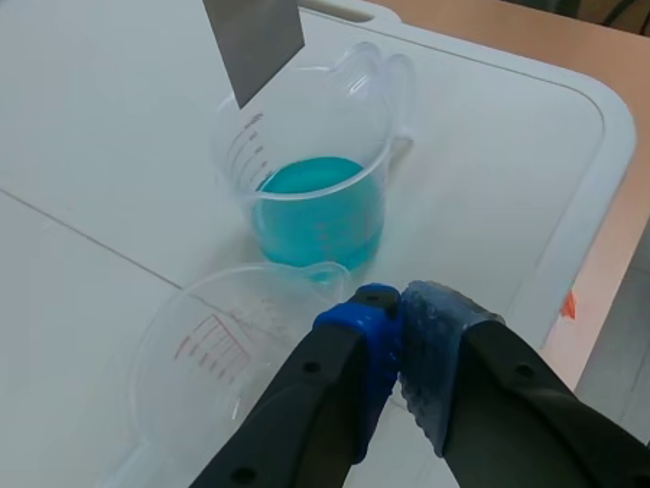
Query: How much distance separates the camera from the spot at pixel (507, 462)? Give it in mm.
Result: 84 millimeters.
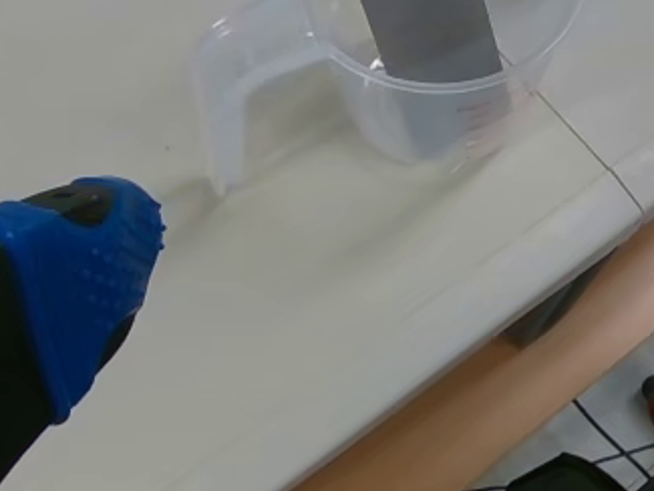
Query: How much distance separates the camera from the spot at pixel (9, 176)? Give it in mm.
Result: 330 millimeters.
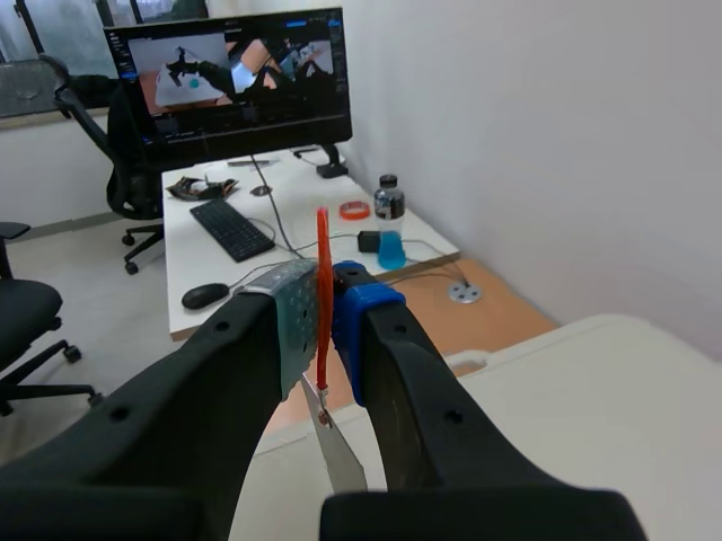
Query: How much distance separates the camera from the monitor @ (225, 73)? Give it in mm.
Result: 1189 millimeters.
